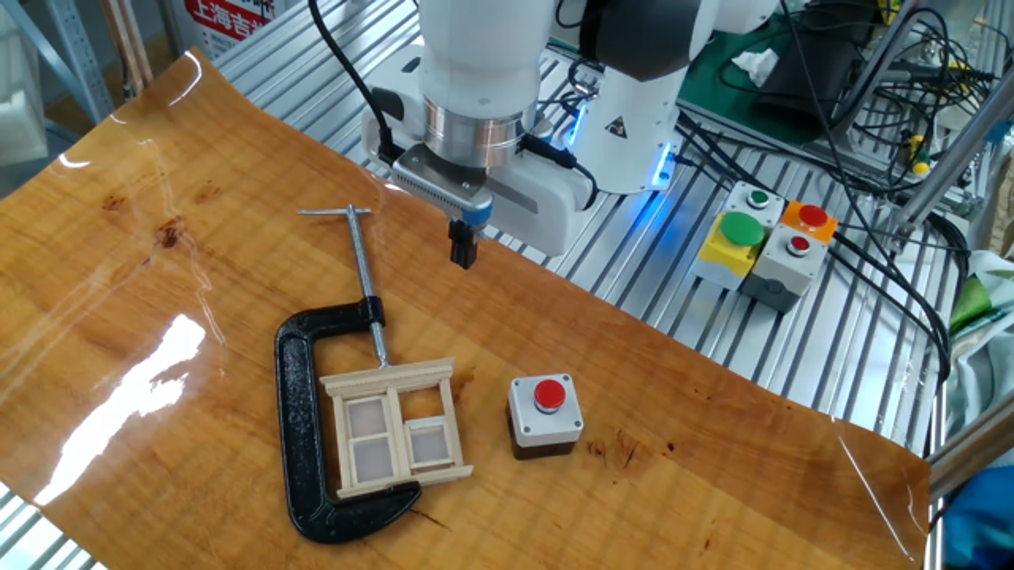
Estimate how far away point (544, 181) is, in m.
0.537
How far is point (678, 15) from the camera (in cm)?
46.0
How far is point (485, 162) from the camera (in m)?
0.523
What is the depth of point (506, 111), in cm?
49.0
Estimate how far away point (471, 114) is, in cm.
49.1
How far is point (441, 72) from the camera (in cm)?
47.5
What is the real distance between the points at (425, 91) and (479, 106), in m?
0.045
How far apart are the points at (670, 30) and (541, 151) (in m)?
0.123
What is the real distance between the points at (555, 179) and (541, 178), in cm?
1.1
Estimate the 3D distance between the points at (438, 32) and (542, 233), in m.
0.180
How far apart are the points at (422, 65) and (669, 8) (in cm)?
16.9
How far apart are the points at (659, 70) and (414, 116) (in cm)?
17.7
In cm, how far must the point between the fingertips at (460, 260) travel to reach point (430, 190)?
10.0
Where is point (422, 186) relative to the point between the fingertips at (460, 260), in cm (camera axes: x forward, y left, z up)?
-7.8, 2.7, 6.1
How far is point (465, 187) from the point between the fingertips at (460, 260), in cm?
12.1
